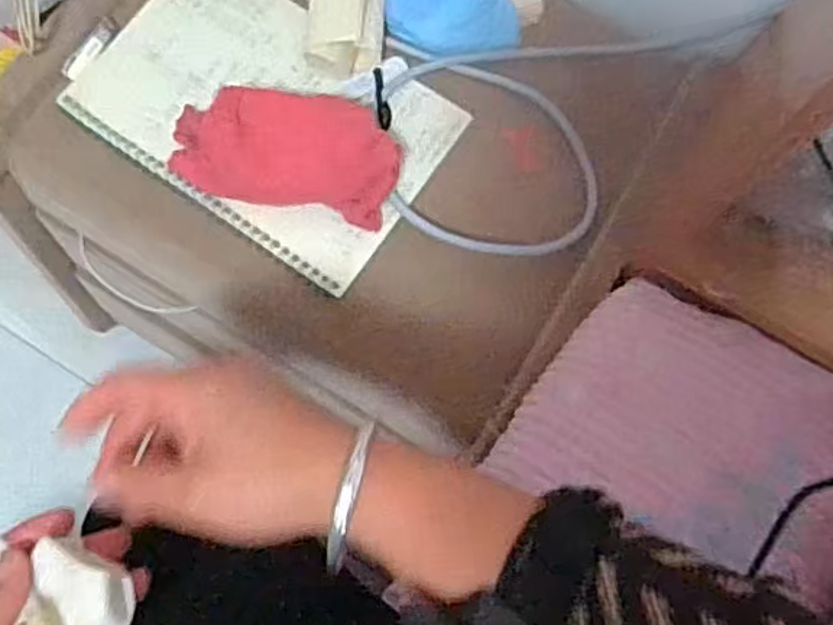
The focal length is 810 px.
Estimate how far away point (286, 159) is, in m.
0.53
